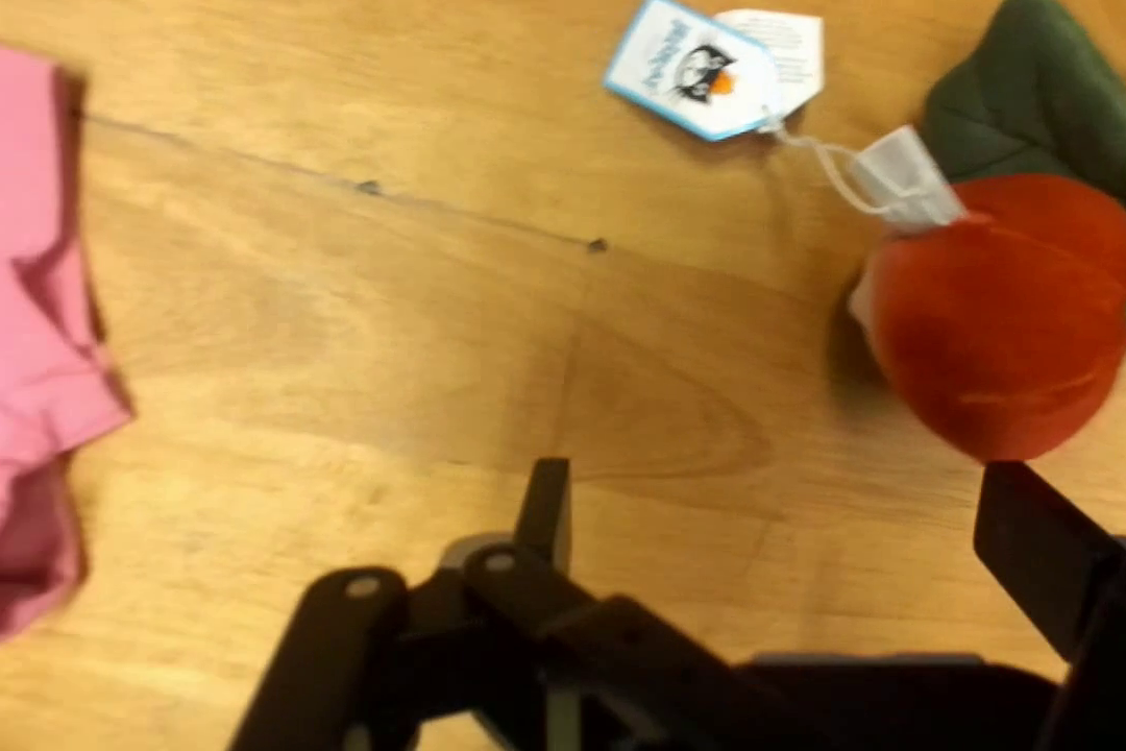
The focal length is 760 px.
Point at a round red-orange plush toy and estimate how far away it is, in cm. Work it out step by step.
Location: (1005, 312)
Opposite edges: (948, 225), (1098, 410)
Size in pixels = sqrt((1098 - 948)^2 + (410 - 225)^2) = 238 px
True size ≈ 5.4 cm
Distance from the camera = focal length * true size / size in pixels = 760 * 5.4 / 238 = 17.2 cm
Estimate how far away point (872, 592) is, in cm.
26.8
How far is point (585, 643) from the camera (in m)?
0.090
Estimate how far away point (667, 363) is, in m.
0.245
